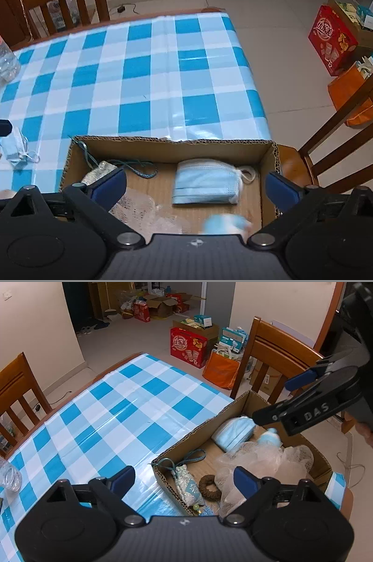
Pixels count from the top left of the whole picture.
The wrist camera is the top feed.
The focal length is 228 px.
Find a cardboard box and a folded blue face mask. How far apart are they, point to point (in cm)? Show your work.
Cardboard box: pixel (174, 144), depth ≈ 25.3 cm
Folded blue face mask: pixel (206, 185), depth ≈ 25.6 cm
Offset across the image ≈ 6.1 cm
Depth offset = 25.6 - 25.3 = 0.3 cm
Total distance = √(offset across the image² + depth offset²) = √(6.1² + 0.3²) = 6.1 cm
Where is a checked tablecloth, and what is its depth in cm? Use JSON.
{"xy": [150, 81], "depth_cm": 39.2}
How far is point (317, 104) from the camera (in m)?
1.25
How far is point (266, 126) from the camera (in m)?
0.35
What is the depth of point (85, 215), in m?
0.07
